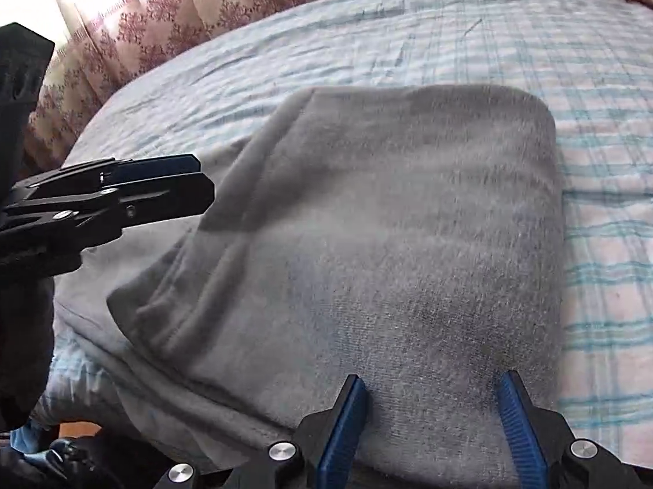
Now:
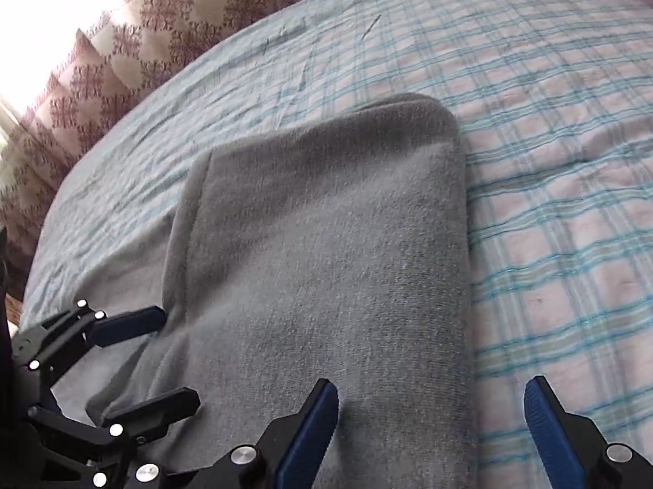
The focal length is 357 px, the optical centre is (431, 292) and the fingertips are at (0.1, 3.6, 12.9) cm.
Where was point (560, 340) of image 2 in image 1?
[632, 331]
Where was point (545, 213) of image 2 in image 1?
[625, 228]
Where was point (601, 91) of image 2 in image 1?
out of view
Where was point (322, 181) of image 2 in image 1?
[424, 131]
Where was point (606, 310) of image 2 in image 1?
out of view
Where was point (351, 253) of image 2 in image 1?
[462, 210]
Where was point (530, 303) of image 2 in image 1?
[610, 295]
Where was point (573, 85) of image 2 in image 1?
out of view
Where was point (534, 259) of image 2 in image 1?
[615, 262]
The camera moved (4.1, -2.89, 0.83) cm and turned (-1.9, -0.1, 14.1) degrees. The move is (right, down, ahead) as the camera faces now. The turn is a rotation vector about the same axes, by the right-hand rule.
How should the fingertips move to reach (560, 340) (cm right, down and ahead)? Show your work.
Same point in image 1: (632, 331)
Lens distortion: too large to triangulate
Depth ≈ 13.3 cm
Right of the camera ≈ 5.1 cm
Down from the camera ≈ 1.9 cm
From the fingertips = (right, down, depth) - fingertips = (5.1, 1.9, 13.3) - (0.1, 3.6, 12.9) = (5.0, -1.7, 0.4) cm
Between the fingers? maybe
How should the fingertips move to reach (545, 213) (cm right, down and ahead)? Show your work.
Same point in image 1: (625, 228)
Lens distortion: too large to triangulate
Depth ≈ 17.1 cm
Right of the camera ≈ 5.7 cm
Down from the camera ≈ -4.0 cm
From the fingertips = (right, down, depth) - fingertips = (5.7, -4.0, 17.1) - (0.1, 3.6, 12.9) = (5.6, -7.6, 4.2) cm
Between the fingers? no
